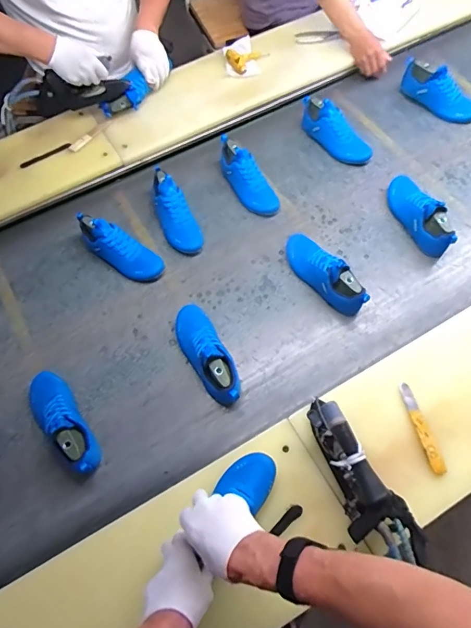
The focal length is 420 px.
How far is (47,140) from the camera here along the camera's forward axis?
1109 millimetres

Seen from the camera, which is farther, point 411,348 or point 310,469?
point 411,348

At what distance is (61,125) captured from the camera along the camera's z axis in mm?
1128

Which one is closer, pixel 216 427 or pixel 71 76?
pixel 216 427

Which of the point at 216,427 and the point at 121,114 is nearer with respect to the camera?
the point at 216,427

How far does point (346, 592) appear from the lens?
0.394 metres

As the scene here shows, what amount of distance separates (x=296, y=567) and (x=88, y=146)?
1.065 m

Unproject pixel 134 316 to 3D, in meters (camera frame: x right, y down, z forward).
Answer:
(-0.229, 0.005, 0.938)

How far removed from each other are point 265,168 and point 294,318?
17.76 inches

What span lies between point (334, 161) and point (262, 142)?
21.0 cm

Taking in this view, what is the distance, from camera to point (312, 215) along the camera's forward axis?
103.7cm

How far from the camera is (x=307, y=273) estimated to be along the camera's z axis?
919 millimetres

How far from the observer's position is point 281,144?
1.160m

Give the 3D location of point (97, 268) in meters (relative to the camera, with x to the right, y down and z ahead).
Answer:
(-0.332, -0.110, 0.997)

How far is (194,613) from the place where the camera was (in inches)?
22.22

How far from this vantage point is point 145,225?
105.4 cm

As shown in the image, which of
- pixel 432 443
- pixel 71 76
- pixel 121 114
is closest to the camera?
pixel 432 443

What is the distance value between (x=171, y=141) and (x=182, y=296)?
1.589ft

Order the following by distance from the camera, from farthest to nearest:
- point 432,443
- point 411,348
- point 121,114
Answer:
point 121,114 → point 411,348 → point 432,443

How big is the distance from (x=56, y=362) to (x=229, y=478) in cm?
45.6

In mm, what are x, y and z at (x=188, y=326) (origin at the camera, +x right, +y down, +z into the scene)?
(-101, 26, 887)

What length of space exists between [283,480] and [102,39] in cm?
123.6

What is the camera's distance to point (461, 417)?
2.500 ft
